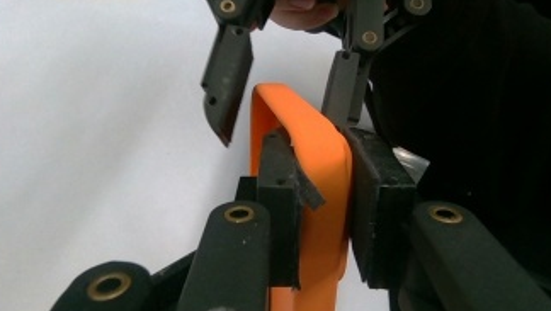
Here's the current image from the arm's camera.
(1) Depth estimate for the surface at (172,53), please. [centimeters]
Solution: 34.8
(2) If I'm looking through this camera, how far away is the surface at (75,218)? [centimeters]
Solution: 22.6
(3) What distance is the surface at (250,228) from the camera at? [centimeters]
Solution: 6.7
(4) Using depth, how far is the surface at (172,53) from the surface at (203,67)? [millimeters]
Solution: 31
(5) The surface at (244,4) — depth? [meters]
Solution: 0.140
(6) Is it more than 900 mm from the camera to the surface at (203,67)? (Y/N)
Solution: N
